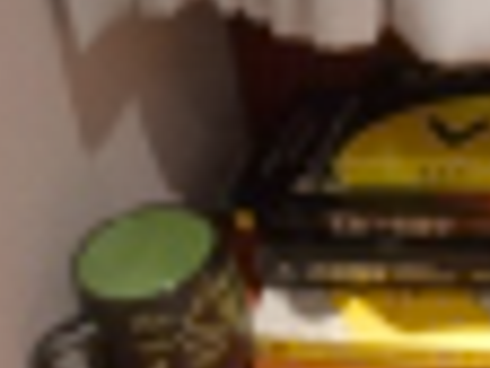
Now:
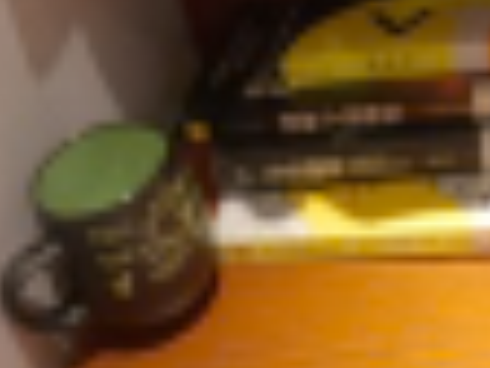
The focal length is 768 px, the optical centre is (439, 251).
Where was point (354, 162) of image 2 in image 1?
[399, 268]
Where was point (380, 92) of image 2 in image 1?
[431, 202]
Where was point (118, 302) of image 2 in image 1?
out of view
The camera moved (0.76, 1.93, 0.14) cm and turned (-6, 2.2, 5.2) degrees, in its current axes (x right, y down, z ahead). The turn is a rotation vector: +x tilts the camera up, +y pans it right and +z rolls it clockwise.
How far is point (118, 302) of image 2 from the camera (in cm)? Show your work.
Match in image 1: out of view, so can't triangulate
Depth by eye ≈ 37.4 cm
